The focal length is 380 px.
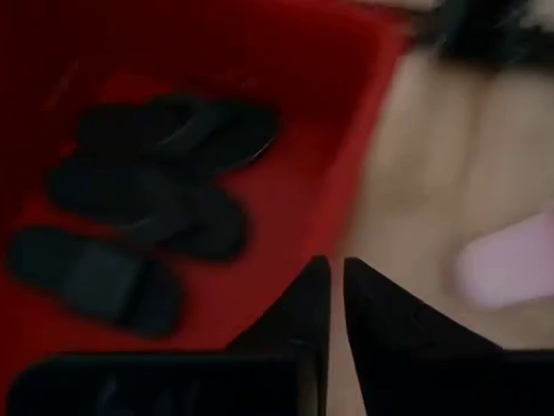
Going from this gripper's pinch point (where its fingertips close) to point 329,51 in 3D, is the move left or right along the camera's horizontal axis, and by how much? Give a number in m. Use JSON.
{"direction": "right", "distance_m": 0.034}

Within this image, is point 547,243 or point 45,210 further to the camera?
point 45,210

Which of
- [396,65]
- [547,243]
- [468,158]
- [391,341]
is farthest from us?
[468,158]

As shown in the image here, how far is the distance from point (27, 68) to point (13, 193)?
0.508 feet

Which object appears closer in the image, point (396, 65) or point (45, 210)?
point (396, 65)

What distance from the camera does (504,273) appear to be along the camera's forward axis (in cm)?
40.0

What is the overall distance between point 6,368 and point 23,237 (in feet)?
0.505

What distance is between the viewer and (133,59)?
1.728ft

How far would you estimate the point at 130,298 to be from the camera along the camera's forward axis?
428mm

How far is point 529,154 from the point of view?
0.473m

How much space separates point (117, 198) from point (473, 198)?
44.9 cm

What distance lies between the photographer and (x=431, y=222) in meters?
0.462

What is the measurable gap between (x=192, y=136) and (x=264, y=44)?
0.538 feet

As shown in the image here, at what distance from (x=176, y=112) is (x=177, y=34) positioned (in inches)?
4.30

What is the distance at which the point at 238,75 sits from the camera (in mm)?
463

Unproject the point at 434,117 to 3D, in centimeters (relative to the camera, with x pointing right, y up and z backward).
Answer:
(22.4, 12.9, -51.6)

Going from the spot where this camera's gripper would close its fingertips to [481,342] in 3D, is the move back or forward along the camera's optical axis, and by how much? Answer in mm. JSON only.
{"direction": "back", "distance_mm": 49}

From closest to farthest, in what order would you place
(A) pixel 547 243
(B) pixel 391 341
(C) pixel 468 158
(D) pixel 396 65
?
(B) pixel 391 341 < (D) pixel 396 65 < (A) pixel 547 243 < (C) pixel 468 158

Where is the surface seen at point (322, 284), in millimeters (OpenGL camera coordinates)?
(10, -17, -85)

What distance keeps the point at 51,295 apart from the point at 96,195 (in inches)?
4.98

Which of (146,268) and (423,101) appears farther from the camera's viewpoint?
(423,101)

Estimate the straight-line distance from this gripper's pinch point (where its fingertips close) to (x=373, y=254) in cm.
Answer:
36.8

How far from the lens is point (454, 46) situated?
0.533 metres

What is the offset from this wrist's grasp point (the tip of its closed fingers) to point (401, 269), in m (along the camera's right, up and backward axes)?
(0.134, -0.056, -0.339)

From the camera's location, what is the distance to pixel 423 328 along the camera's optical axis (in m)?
0.062

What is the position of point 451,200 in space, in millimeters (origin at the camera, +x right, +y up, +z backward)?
(226, 10, -468)

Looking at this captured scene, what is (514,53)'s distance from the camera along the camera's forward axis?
1.668 ft
